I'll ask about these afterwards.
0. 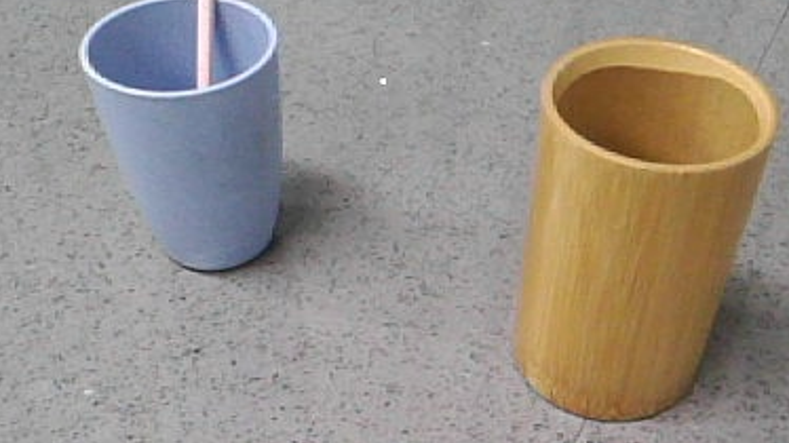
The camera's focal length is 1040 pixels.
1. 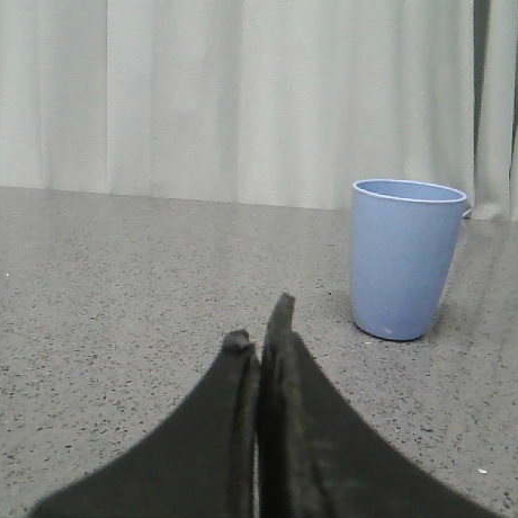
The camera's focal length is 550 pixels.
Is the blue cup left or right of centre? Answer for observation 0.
left

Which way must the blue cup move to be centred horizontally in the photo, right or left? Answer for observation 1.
left

